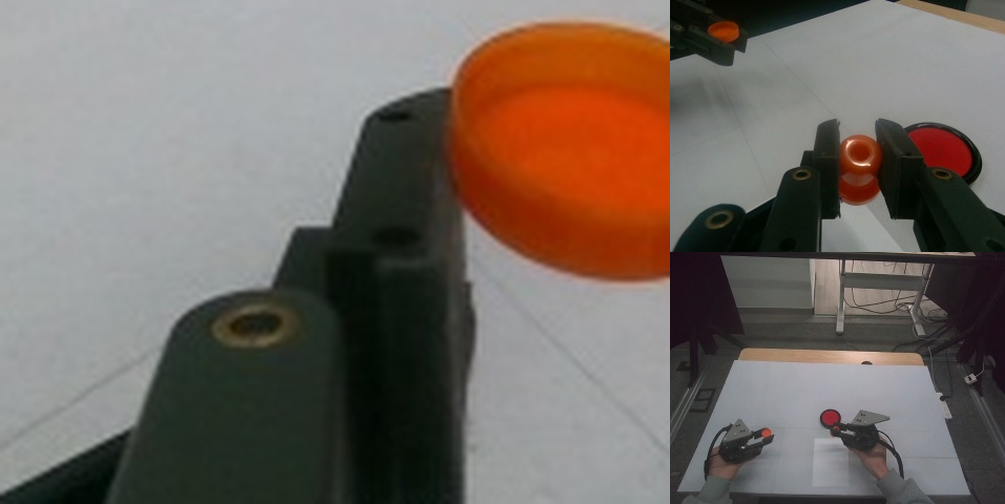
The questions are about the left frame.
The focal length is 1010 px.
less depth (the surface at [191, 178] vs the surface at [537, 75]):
The surface at [537, 75].
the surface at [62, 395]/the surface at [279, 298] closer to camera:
The surface at [279, 298].
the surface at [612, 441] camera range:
16.1 cm.
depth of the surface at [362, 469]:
8.8 cm.
